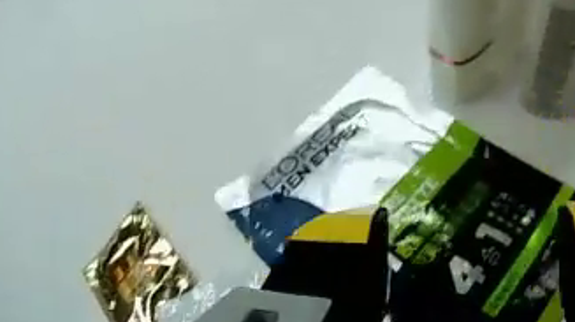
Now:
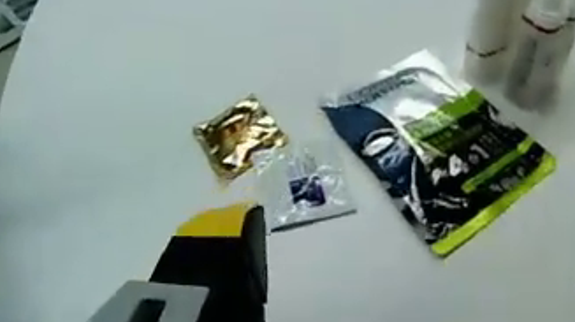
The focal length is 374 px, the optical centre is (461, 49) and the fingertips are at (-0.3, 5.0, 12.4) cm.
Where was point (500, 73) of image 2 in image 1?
[498, 81]
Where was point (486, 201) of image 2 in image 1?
[527, 320]
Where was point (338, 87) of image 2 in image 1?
[248, 169]
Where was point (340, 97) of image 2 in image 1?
[251, 187]
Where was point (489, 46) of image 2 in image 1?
[468, 45]
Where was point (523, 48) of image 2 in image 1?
[550, 28]
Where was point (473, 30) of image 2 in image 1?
[437, 22]
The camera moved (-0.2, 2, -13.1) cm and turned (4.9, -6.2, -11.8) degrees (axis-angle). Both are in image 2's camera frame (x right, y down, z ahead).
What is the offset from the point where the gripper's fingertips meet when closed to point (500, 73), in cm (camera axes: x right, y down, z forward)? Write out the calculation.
In image 1: (498, 81)
Lens distortion: small
Corrected for the turn = (498, 81) rotated by (-4.9, 6.2, 11.8) degrees = (529, 125)
Parallax in y = 125 - 73 = 52 px
Pixels from centre = 125 - 49 = 76 px
Depth = (focal length * move down - pixels from centre * move ahead) / parallax = (374 * 2 - 76 * (-13.1)) / 52 = (748 - (-995.6)) / 52 = 1743.6 / 52 = 33.5 cm
Right of the camera = (x - centre x) * depth / focal length = (500 - 461) * 33.5 / 374 = 3.5 cm
Down from the camera = (y - centre y) * depth / focal length = (73 - 49) * 33.5 / 374 = 2.1 cm
From the fingertips = (right, down, depth) - fingertips = (3.5, 2.1, 33.5) - (-0.3, 5.0, 12.4) = (3.8, -2.9, 21.1) cm
Between the fingers? no
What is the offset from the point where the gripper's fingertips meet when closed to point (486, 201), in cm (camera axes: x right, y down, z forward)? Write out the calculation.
In image 1: (527, 320)
Lens distortion: too large to triangulate
Estimated depth ~ 23.5 cm
Right of the camera ~ 1.6 cm
Down from the camera ~ 10.1 cm
From the fingertips = (right, down, depth) - fingertips = (1.6, 10.1, 23.5) - (-0.3, 5.0, 12.4) = (1.9, 5.1, 11.1) cm
Between the fingers? no
